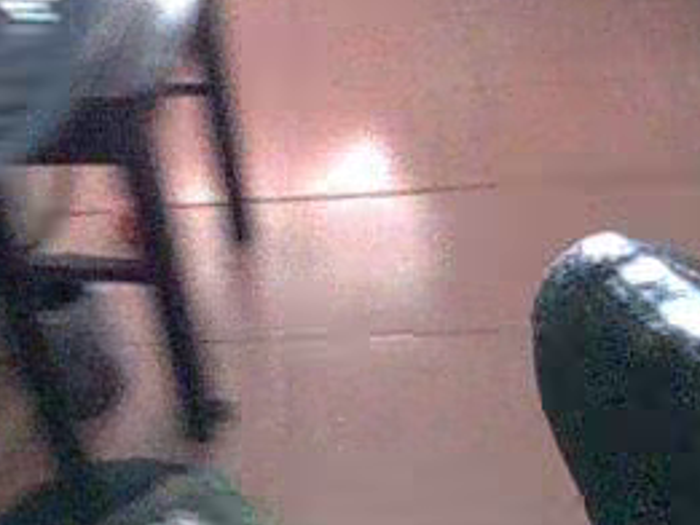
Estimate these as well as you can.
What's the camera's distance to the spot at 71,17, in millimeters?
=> roughly 482 millimeters
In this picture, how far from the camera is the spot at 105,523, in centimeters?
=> roughly 84.9 centimeters
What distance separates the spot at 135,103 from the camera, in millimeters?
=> roughly 816 millimeters
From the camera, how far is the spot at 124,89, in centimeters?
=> roughly 81.4 centimeters
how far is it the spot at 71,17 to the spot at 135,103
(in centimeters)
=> roughly 33.7 centimeters
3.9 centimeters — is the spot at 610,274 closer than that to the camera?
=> no
